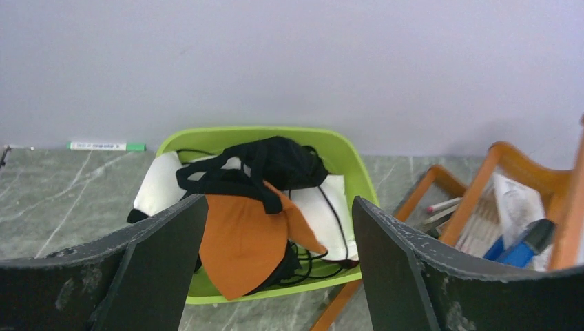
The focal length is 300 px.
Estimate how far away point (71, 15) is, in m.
0.340
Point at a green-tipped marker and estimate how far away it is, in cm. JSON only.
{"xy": [80, 146], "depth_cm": 51.3}
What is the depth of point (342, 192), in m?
0.559
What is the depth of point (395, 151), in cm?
68.4
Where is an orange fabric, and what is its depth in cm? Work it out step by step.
Pixel: (246, 234)
Edges: (231, 196), (271, 272)
Size in pixels = √((271 - 231)² + (272 - 196)²) = 86 px
Physical size ≈ 11.2 cm
Distance from the camera = focal length · physical size / size in pixels = 300 · 11.2 / 86 = 39.1 cm
